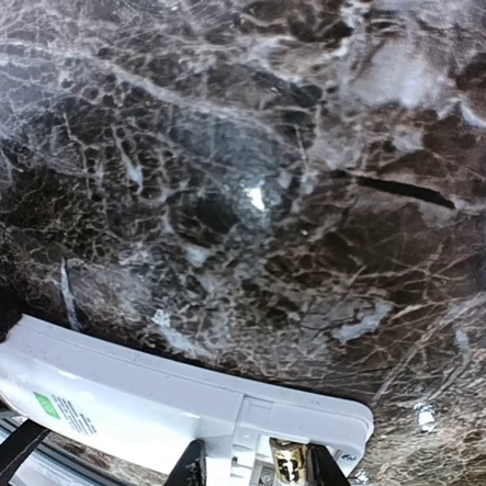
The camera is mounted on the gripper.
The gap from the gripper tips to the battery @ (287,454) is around 9 millimetres.
